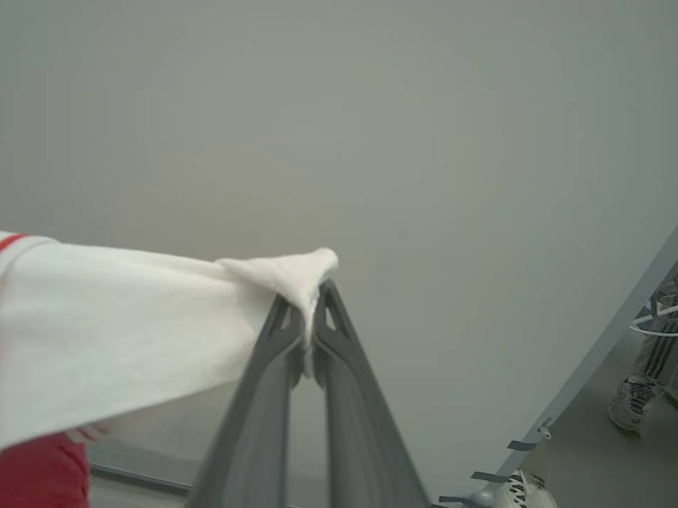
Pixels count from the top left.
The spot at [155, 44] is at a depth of 311 millimetres.
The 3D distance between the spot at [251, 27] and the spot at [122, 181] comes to 218 millimetres.
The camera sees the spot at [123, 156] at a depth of 355 millimetres.
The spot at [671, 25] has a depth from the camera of 335 millimetres.
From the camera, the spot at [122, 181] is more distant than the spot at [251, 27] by 55 millimetres.
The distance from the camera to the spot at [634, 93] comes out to 358 millimetres.
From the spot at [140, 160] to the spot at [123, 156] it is 19 millimetres.
